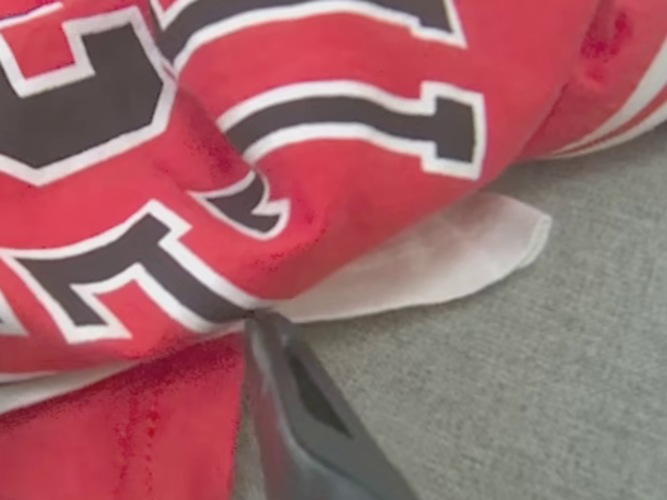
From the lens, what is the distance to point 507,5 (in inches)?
5.14

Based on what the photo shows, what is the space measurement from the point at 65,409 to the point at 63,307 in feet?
0.066

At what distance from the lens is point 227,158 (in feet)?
0.416

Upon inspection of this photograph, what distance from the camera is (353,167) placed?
10.9cm

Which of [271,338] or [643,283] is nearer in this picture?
[271,338]

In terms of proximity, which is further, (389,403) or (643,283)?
(643,283)

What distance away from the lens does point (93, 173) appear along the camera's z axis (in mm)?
121

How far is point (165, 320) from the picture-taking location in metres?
0.107

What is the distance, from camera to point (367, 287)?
0.138 metres

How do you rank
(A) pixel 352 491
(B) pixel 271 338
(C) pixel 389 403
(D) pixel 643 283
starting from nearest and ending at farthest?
(A) pixel 352 491
(B) pixel 271 338
(C) pixel 389 403
(D) pixel 643 283

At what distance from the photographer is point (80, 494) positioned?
105mm

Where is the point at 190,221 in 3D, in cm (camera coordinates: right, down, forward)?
(-2.2, -0.5, 11.5)

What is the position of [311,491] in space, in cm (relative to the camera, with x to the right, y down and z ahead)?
(-0.2, 2.7, 8.3)

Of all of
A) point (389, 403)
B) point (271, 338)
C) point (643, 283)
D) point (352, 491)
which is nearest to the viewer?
point (352, 491)

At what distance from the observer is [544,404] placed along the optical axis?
0.416 ft

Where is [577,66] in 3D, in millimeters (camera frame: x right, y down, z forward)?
(40, -31, 144)

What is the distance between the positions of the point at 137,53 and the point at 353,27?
0.044 m

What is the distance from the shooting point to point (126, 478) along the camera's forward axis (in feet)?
0.350

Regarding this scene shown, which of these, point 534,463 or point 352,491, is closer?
point 352,491

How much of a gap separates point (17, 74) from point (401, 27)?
0.063 metres

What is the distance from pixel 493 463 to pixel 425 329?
0.089 feet

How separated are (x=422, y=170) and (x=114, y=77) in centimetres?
5.7

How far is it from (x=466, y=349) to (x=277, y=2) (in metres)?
0.065
